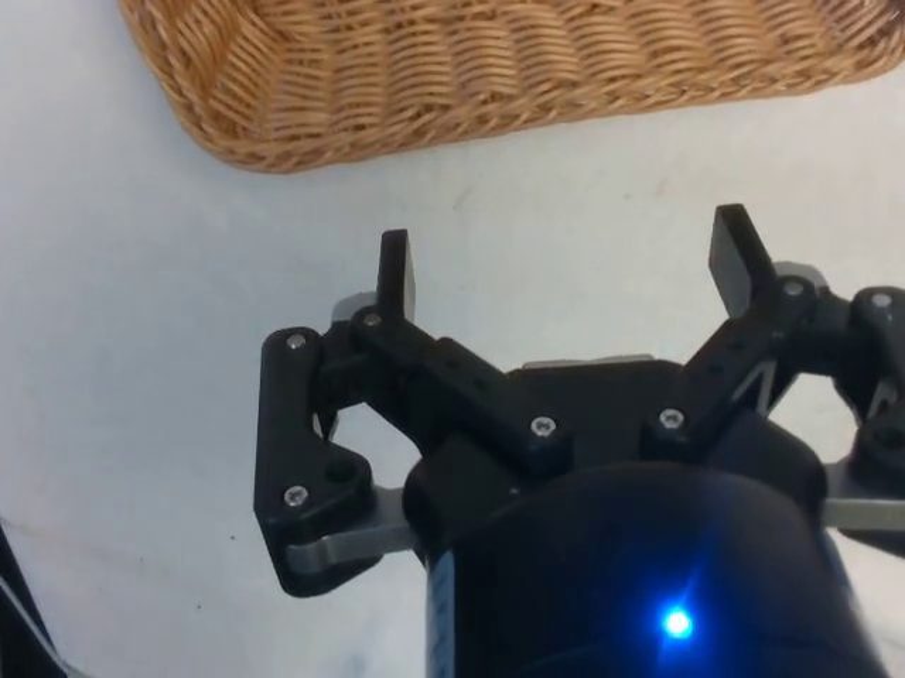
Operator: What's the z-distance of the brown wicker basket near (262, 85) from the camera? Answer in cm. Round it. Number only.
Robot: 36
